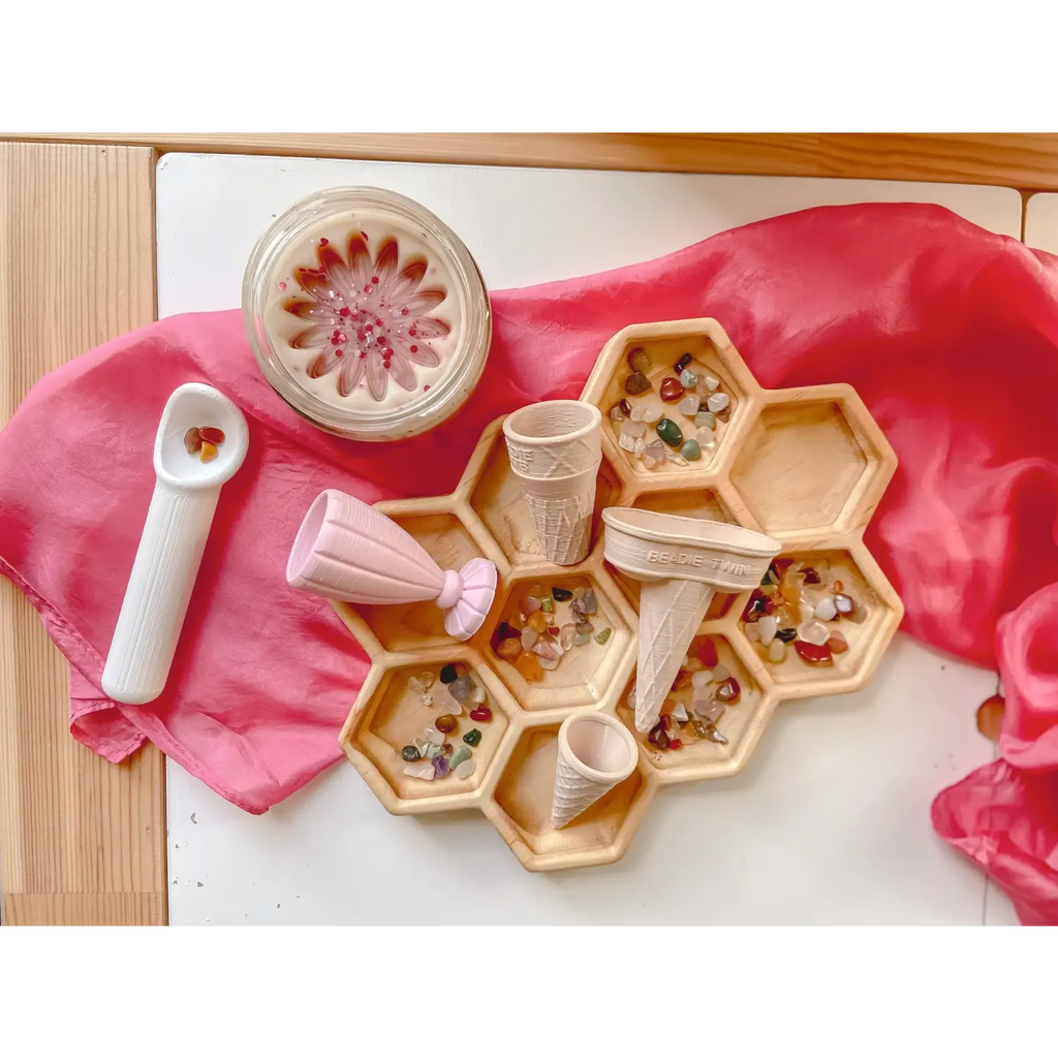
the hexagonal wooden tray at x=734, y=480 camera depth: 19.2 inches
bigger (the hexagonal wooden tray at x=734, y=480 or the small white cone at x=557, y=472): the hexagonal wooden tray
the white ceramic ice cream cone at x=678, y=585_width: 2.6 inches
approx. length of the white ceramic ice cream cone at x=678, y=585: 3.8 inches
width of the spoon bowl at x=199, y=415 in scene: 1.7 inches
